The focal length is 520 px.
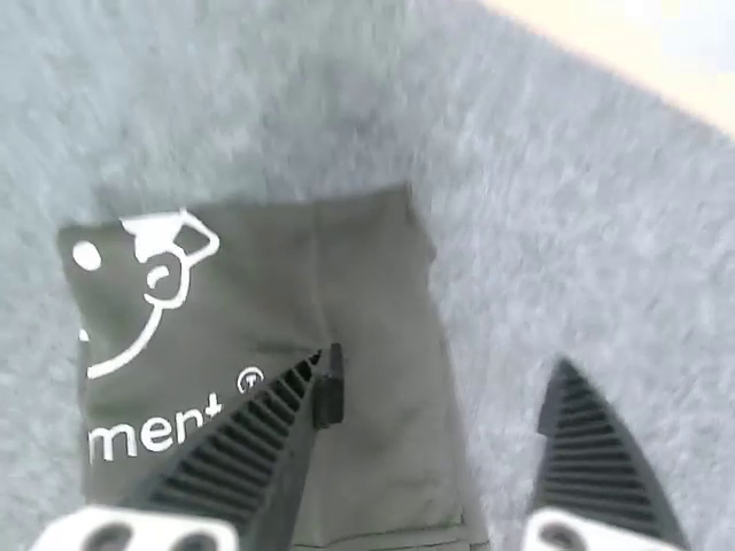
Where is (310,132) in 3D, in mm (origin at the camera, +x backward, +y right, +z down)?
(-244, -32, -68)

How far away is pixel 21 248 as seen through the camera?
24.5 cm

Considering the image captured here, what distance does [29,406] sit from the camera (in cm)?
23.8

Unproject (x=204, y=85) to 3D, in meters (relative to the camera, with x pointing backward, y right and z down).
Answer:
(-0.248, -0.083, -0.091)

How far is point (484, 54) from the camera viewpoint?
24.5 centimetres

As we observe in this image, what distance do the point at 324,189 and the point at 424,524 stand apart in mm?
151

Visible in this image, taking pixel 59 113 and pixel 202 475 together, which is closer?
pixel 202 475

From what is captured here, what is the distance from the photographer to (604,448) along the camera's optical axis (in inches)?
3.59

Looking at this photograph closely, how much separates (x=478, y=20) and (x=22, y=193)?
232mm

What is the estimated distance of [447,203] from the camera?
23.9cm

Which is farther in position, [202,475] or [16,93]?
[16,93]

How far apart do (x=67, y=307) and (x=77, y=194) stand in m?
0.05

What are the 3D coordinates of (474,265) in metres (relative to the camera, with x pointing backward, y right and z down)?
(-0.237, 0.044, -0.005)

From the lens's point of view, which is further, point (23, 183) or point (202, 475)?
point (23, 183)

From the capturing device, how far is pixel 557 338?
23.2 cm

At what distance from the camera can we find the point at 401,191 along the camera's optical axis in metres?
0.24

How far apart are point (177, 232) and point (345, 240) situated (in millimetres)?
71

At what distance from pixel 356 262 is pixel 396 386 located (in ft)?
0.18

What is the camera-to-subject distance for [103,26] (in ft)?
0.83

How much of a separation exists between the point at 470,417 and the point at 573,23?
0.622 ft

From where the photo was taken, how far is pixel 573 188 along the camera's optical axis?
0.788ft
